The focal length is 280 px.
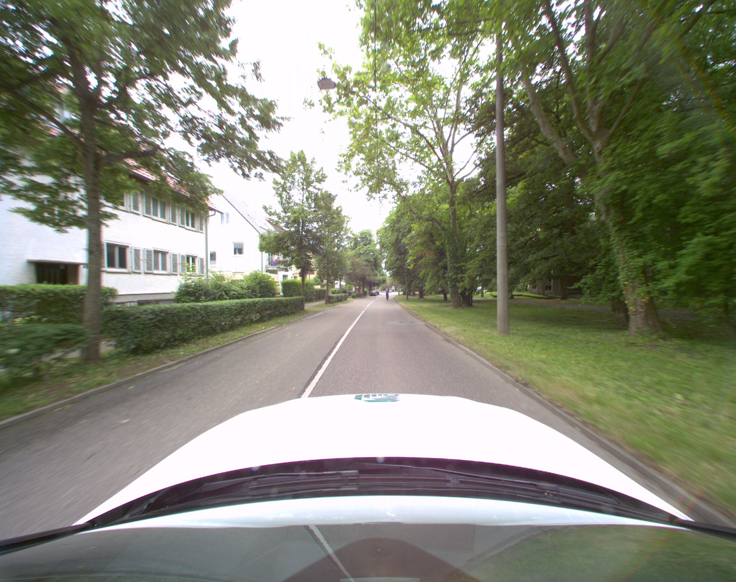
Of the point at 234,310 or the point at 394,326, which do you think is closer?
the point at 234,310

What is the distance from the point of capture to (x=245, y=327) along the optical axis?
1070 centimetres

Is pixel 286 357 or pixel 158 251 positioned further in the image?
pixel 158 251

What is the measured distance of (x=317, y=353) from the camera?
6.87m

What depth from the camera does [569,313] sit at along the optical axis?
47.5ft

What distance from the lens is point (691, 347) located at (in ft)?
19.6

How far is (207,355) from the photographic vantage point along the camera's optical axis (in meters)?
6.97

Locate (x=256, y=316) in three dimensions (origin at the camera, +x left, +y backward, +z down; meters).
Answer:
(5.02, -11.86, 1.13)

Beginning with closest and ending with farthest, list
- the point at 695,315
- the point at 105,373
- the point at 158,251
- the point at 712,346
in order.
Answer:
the point at 105,373, the point at 712,346, the point at 695,315, the point at 158,251

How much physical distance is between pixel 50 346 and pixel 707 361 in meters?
11.0

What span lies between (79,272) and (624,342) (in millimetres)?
18045

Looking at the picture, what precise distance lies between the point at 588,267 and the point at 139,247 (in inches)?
783

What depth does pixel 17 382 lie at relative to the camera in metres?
4.06

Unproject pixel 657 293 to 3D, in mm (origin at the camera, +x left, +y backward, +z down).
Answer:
(-7279, -7042, 118)

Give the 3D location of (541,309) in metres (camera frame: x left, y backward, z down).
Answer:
(-10.60, -17.39, 1.25)

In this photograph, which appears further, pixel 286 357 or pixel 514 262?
pixel 514 262

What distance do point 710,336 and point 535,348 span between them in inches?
212

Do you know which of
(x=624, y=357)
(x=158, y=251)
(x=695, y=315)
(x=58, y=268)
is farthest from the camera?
(x=158, y=251)

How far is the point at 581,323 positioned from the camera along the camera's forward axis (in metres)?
11.4

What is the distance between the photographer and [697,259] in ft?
20.2

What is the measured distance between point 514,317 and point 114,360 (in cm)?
1439

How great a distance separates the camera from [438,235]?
21.1 meters

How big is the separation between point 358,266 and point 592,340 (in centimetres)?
4894
